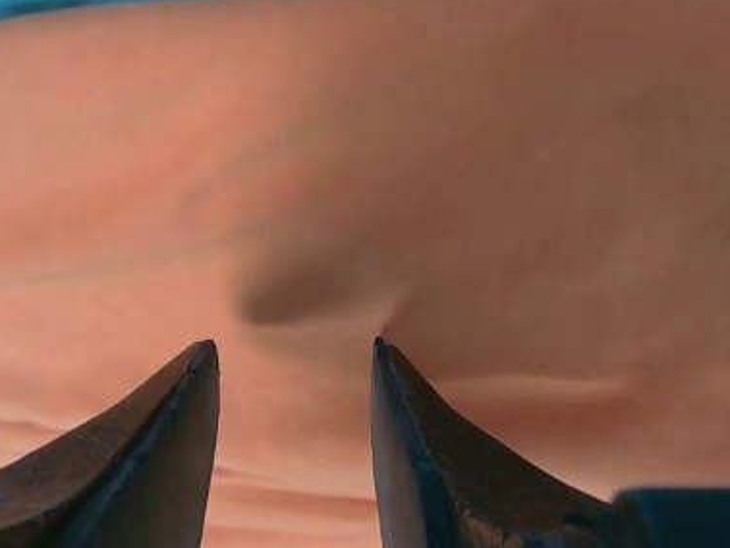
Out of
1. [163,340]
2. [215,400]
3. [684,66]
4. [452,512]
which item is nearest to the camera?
[452,512]

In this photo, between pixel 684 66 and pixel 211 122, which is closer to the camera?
pixel 684 66

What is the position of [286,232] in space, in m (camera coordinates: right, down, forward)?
(-0.014, -0.008, 0.137)

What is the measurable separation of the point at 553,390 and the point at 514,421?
12 millimetres

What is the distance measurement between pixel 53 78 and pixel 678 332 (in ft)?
0.381

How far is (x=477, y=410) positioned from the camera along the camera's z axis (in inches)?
6.26

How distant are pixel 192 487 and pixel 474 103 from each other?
0.245 ft

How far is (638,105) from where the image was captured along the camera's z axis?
0.352 feet

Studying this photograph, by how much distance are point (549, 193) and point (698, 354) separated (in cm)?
4.4

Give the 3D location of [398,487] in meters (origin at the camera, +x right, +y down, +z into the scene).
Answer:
(0.004, 0.028, 0.101)

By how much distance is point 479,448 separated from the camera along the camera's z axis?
9.4 centimetres

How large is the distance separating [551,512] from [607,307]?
0.232 feet

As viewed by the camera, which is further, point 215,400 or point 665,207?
point 215,400

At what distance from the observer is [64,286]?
162mm

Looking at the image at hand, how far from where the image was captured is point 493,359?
5.88 inches

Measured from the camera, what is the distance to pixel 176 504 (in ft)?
0.357

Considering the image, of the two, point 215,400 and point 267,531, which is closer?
point 215,400

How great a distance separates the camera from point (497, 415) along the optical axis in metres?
0.159

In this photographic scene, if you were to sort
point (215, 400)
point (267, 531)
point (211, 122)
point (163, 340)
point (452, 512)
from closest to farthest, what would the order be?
1. point (452, 512)
2. point (211, 122)
3. point (215, 400)
4. point (163, 340)
5. point (267, 531)

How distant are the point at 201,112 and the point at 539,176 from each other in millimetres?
55

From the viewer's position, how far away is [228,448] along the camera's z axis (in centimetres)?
18.6

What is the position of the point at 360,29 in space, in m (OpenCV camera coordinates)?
(-0.001, -0.035, 0.108)

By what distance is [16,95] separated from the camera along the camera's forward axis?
12.7 centimetres
